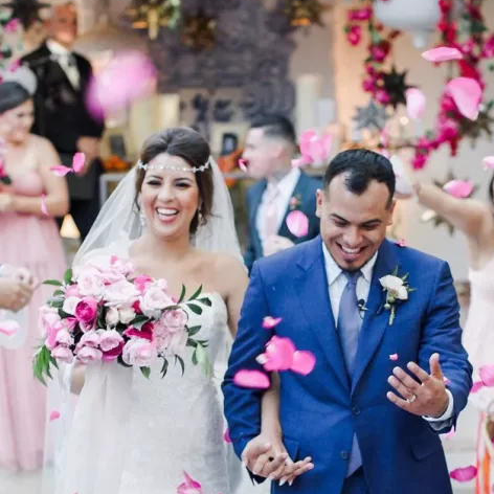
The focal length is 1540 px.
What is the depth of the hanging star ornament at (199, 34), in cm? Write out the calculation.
Edge pixels: (199, 12), (199, 52)
Real span ~ 28.8 cm
Apparent span = 52 - 12 = 40 px
Distance = focal length * real span / apparent span = 1540 * 28.8 / 40 = 1108.8 cm
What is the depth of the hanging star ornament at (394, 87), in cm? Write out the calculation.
Edge pixels: (392, 67), (403, 104)
Real span ~ 27.4 cm
Apparent span = sqrt((403 - 392)**2 + (104 - 67)**2) = 39 px
Distance = focal length * real span / apparent span = 1540 * 27.4 / 39 = 1081.9 cm
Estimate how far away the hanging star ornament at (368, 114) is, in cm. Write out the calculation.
Edge pixels: (354, 117), (388, 116)
Real span ~ 24.5 cm
Apparent span = sqrt((388 - 354)**2 + (117 - 116)**2) = 34 px
Distance = focal length * real span / apparent span = 1540 * 24.5 / 34 = 1109.7 cm
